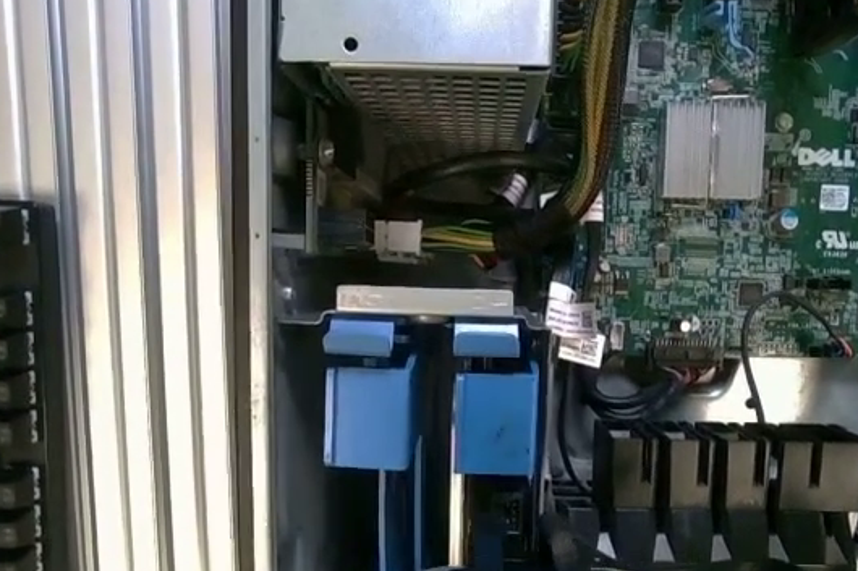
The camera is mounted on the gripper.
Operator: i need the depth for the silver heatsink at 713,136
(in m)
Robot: 0.283m
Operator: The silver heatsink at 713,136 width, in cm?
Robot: 4.4cm
